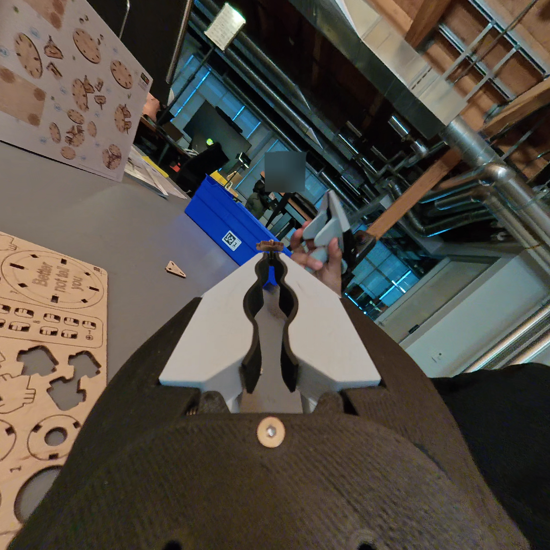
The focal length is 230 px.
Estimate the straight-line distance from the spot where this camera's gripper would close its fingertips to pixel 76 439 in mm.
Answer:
122

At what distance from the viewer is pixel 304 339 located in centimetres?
7.6

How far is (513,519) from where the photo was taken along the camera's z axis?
0.611ft

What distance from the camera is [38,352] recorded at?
0.384 ft

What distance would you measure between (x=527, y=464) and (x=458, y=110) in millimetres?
3009

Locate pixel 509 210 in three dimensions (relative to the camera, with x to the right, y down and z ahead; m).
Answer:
(2.342, -0.639, 2.302)

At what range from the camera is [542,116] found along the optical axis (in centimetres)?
227.6

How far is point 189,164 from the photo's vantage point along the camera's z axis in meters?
2.210

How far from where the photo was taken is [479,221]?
326.0cm

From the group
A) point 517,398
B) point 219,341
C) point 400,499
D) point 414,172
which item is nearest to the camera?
point 400,499

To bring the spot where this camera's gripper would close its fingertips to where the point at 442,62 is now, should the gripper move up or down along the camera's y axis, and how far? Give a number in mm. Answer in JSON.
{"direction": "up", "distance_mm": 2332}

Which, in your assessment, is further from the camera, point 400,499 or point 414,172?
point 414,172

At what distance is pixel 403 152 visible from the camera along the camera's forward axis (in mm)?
3705

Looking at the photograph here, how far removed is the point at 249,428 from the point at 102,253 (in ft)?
0.752

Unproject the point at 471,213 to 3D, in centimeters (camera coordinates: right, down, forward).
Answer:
(256.1, -80.3, 300.0)

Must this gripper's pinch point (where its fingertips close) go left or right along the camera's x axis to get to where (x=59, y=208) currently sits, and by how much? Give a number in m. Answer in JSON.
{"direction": "left", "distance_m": 0.202}

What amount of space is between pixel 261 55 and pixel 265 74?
0.336 meters

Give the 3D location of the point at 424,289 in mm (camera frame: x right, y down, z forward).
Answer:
(2383, 230, 3667)

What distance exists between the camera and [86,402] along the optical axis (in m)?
0.113

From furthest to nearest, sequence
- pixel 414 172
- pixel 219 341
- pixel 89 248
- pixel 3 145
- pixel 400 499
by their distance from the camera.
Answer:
pixel 414 172 → pixel 3 145 → pixel 89 248 → pixel 219 341 → pixel 400 499

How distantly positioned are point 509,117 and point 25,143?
11.233 ft

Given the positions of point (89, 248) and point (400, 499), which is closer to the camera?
point (400, 499)

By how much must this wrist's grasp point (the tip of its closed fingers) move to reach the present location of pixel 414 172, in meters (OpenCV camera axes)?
(2.259, -1.645, 3.587)

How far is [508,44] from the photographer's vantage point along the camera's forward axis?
210.6 centimetres

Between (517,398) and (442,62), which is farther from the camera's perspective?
(442,62)

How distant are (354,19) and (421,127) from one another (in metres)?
1.172

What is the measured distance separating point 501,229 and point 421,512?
13.327ft
